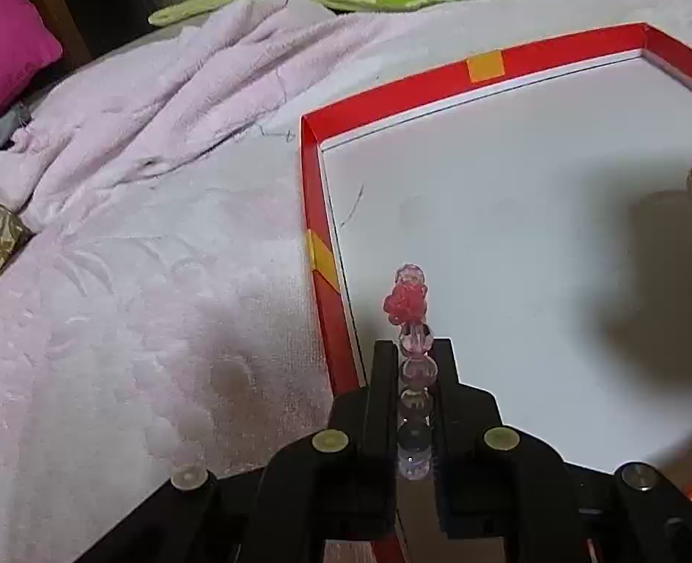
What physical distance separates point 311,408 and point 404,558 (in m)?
0.074

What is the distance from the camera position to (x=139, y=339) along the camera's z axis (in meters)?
0.239

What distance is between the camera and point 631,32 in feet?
0.779

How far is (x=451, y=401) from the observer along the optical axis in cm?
8.7

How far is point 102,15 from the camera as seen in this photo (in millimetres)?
674

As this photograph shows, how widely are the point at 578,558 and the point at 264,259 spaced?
8.62 inches

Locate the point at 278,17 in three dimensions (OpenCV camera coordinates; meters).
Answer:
(-0.077, -0.266, 0.402)

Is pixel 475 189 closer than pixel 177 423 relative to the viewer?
No

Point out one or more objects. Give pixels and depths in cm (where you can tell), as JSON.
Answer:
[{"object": "pink blanket", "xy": [111, 321], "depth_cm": 25.8}, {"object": "white floor", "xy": [503, 223], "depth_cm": 20.0}, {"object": "pink translucent bead bracelet", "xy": [409, 321]}]

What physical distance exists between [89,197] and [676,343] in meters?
0.497

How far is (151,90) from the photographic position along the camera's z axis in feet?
1.245

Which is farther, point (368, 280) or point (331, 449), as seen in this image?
point (368, 280)

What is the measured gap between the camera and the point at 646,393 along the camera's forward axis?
0.131 meters

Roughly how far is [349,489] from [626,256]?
158mm

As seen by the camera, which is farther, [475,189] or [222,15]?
[222,15]

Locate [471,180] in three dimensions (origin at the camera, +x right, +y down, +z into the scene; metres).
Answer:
(0.065, -0.052, 0.223)

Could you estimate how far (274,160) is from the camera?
1.042 ft

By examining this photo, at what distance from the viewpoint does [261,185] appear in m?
0.298
